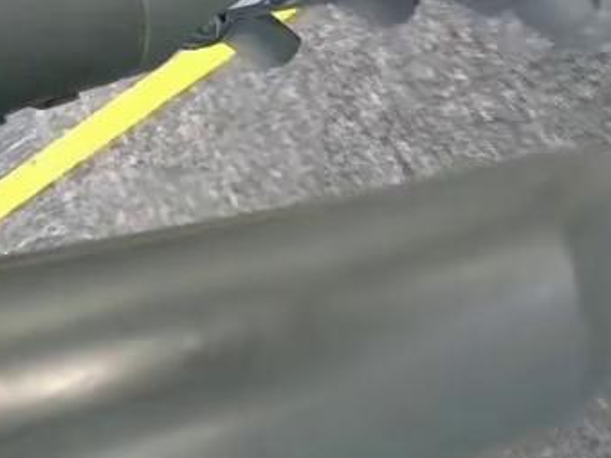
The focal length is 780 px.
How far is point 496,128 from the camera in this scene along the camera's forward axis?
63.4cm

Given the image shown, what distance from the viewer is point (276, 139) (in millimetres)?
714

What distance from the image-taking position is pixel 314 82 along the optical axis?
0.71 metres

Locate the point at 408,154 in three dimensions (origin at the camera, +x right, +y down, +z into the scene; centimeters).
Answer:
(9.0, -6.4, 66.1)

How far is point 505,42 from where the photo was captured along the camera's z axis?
0.64 m

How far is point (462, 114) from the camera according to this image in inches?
25.54

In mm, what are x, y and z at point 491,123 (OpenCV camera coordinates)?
(157, -89, 637)

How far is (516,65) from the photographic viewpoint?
636 millimetres

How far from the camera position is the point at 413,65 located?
673 mm

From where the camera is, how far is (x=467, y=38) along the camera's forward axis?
0.66 meters

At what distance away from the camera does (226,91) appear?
29.33 inches
